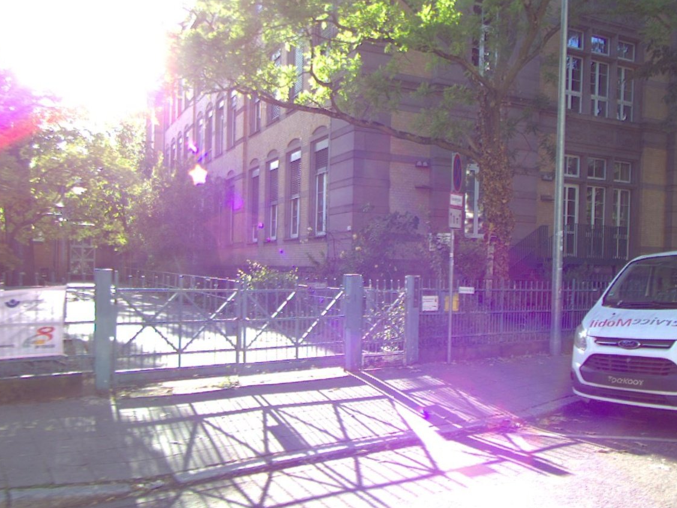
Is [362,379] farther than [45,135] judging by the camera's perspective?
No

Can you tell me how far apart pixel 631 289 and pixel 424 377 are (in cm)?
275

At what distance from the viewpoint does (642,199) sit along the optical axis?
22.5 metres

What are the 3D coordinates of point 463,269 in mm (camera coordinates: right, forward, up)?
(2174, 10480, -272)

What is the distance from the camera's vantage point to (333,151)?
17821 millimetres

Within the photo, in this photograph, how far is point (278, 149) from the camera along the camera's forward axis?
22320 mm

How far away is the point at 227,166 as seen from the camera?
2851cm

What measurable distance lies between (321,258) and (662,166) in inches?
579

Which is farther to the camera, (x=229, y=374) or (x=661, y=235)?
(x=661, y=235)

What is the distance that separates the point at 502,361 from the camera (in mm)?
9513

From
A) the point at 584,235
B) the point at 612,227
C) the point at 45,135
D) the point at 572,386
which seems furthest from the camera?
the point at 612,227

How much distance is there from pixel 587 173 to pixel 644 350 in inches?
673

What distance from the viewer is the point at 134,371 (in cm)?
670

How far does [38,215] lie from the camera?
10173mm

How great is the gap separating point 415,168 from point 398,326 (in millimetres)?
9194

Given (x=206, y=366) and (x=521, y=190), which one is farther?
(x=521, y=190)

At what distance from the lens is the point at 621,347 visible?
21.0 ft

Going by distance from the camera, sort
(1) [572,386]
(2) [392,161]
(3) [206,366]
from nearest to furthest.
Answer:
(1) [572,386] → (3) [206,366] → (2) [392,161]

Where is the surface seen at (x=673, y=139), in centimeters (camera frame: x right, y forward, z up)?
(1240, 2293, 407)

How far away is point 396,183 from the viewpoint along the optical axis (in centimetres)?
1764

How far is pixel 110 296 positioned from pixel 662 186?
2220 cm

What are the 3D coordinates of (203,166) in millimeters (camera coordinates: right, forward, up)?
(-6464, 28005, 4009)

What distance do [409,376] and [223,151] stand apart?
75.2ft
